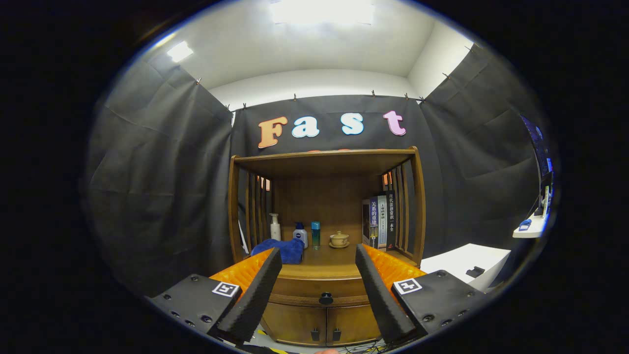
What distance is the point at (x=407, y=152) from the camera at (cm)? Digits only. 43.5
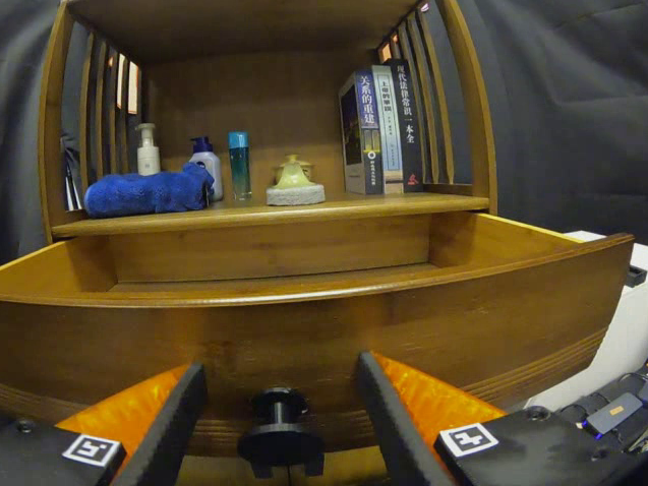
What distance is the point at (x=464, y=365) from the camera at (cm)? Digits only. 17.4
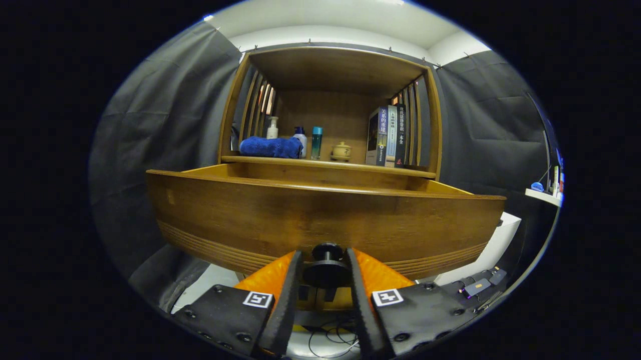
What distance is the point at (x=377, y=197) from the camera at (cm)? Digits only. 14.5
